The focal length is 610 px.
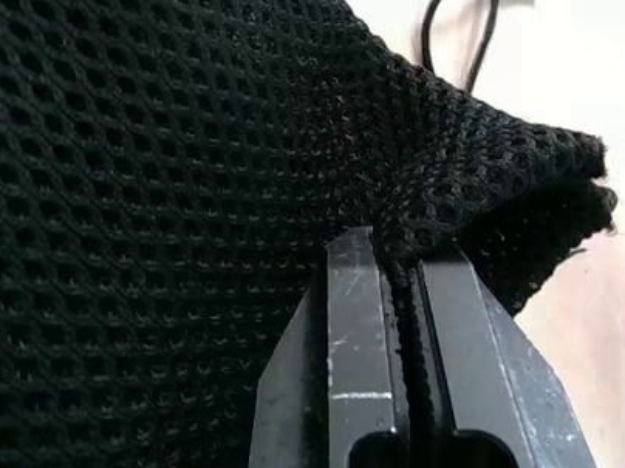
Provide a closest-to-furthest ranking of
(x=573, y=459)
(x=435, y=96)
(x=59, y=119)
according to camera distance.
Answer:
1. (x=573, y=459)
2. (x=59, y=119)
3. (x=435, y=96)

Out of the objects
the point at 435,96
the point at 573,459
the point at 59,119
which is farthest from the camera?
the point at 435,96

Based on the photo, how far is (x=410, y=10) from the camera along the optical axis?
0.470 ft

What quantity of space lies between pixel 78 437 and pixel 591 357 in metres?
0.167

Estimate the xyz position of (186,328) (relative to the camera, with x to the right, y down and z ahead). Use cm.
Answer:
(-1.8, 1.4, 9.0)

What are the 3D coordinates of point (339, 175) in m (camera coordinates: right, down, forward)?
(0.005, -0.010, 0.104)

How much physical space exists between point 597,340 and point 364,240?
5.68 inches

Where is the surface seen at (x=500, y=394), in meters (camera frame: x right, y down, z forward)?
(0.019, 0.016, 0.061)

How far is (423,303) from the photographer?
0.072 metres

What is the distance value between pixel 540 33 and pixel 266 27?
0.379ft

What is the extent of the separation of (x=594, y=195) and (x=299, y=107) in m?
0.050

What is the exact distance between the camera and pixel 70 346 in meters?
0.078

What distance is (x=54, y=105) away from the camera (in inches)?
3.15

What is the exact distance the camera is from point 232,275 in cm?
9.6

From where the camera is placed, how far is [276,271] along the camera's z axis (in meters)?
0.100

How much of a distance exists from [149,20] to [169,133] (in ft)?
0.055

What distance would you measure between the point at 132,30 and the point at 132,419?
0.054 meters

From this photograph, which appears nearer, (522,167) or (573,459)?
(573,459)

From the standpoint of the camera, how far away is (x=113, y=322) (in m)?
0.082

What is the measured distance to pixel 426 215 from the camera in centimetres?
8.1

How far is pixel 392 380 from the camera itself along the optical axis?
2.46 inches
